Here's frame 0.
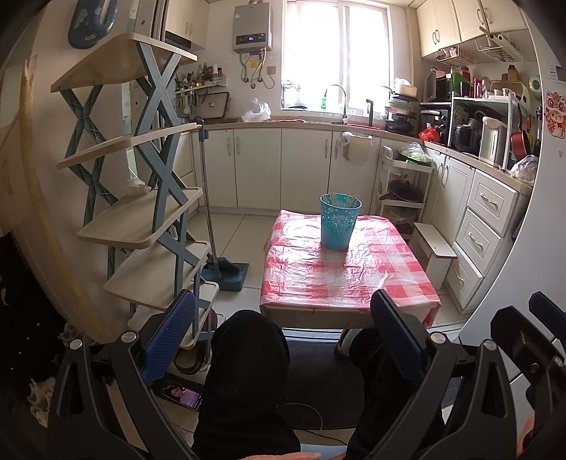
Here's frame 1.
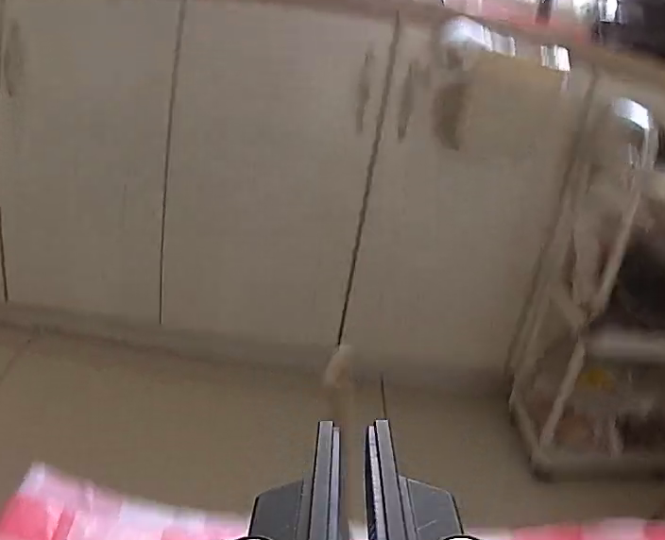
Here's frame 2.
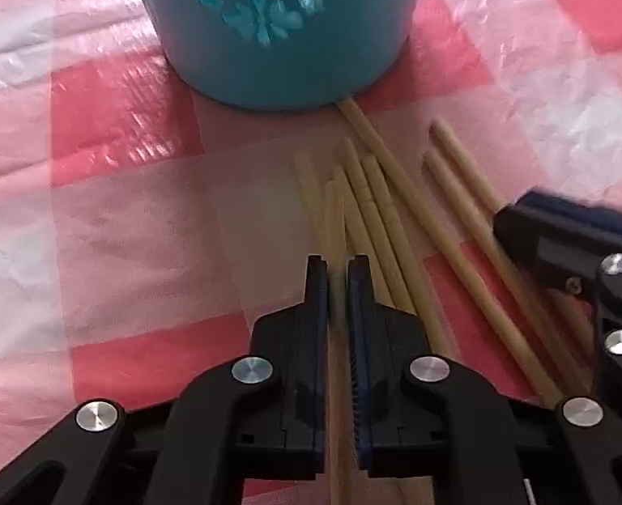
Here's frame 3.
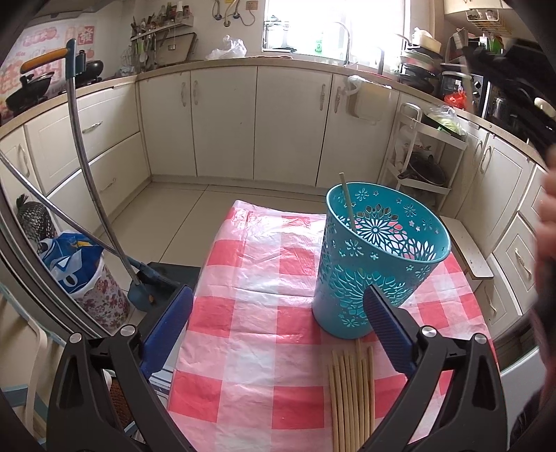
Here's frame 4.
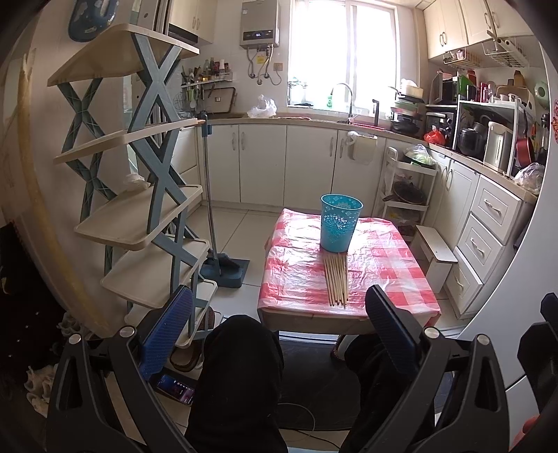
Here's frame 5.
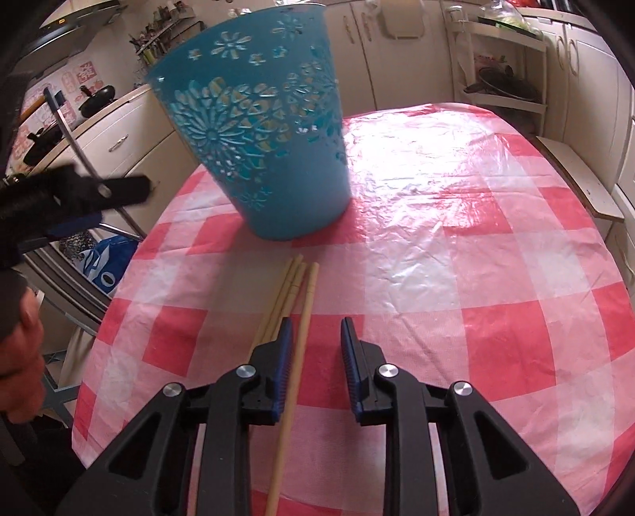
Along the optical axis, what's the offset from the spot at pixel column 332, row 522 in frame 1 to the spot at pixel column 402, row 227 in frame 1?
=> 39.1 inches
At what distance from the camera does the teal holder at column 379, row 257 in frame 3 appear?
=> 5.8 inches
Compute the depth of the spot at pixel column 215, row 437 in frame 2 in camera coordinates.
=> 2.6 inches
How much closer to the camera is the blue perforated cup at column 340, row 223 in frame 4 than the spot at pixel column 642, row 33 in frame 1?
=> 22.8 inches
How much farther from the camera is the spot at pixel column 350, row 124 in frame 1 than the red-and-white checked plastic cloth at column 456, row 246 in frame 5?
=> 33.7 inches
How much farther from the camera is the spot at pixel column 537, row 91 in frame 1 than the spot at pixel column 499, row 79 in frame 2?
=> 26.0 inches
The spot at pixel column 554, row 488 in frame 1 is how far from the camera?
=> 39.9 inches
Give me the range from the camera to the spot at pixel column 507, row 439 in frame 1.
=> 45.0 inches
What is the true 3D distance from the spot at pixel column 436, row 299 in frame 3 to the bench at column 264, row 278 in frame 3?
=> 12.0 inches
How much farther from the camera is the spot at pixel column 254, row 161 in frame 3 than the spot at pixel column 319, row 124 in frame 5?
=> 41.8 inches
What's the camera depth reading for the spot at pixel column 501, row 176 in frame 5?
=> 6.8 inches
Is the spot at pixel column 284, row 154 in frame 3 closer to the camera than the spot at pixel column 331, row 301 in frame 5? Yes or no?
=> no
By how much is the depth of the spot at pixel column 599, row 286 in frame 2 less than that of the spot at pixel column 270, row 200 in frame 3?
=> 45.0 inches
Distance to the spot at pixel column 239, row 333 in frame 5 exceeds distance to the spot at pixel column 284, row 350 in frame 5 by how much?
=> 2.2 inches
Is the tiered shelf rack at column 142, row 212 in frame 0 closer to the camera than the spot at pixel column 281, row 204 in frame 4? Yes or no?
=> yes
